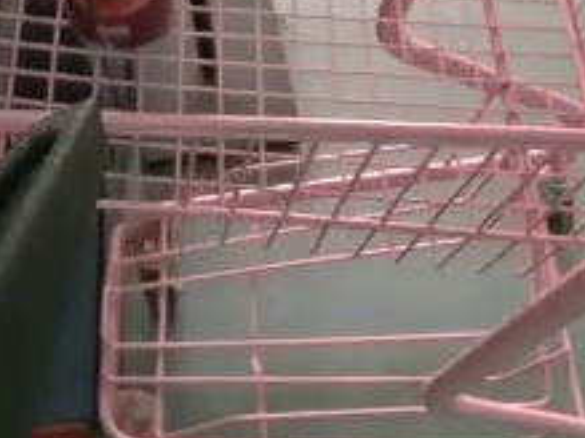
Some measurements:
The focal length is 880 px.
Q: Distance of the spot at 284,409 from the lens?
A: 40.2 inches, roughly.
Q: Compute the depth of the spot at 132,340 in camera coordinates.
A: It's 40.7 inches away.
Q: In three-dimensional space, how far apart are the spot at 132,340 and the spot at 257,292?
A: Best guess: 6.3 inches.
Q: Distance between the spot at 257,300 and the spot at 228,276 please
A: It's about 1.8 inches.
Q: For the log: distance between the spot at 36,244 and the spot at 284,409?
A: It's about 37.3 inches.
Q: From this vantage point, how far off is the spot at 228,276?
A: It's about 42.9 inches away.
